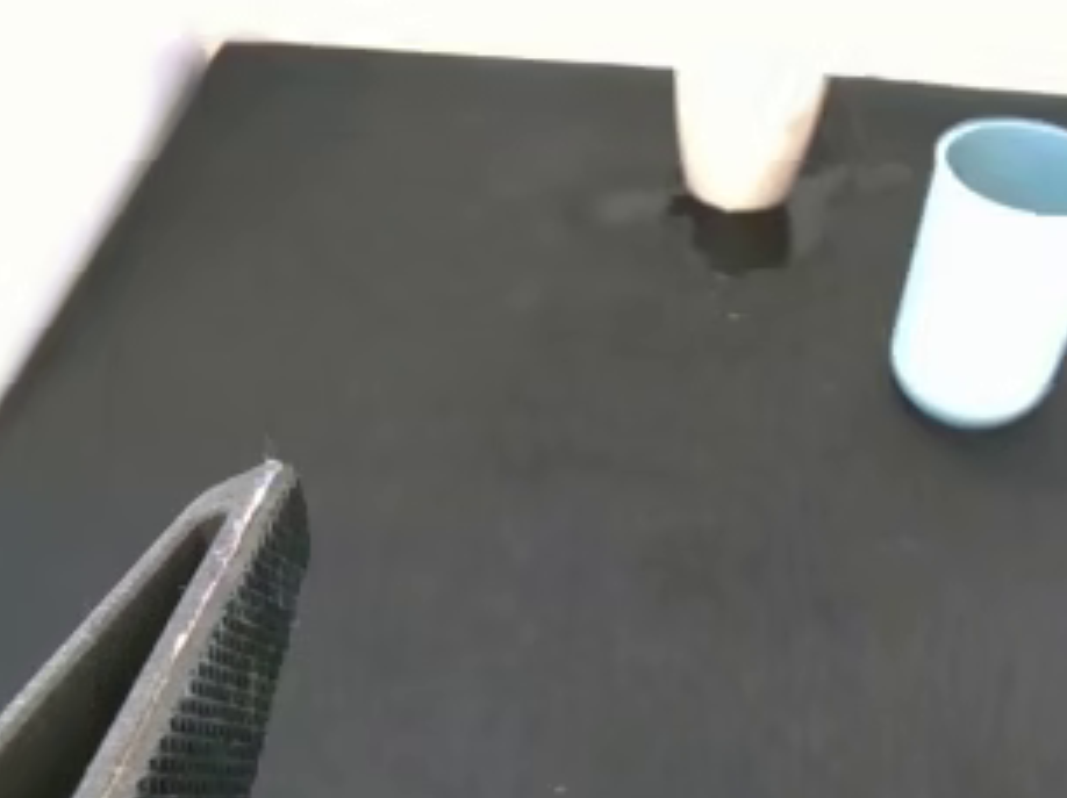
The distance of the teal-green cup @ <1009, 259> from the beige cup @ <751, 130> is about 181 millimeters.
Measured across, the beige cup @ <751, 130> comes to 65 millimeters.
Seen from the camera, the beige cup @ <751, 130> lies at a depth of 526 millimeters.
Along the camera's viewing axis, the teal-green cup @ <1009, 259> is 393 millimeters out.
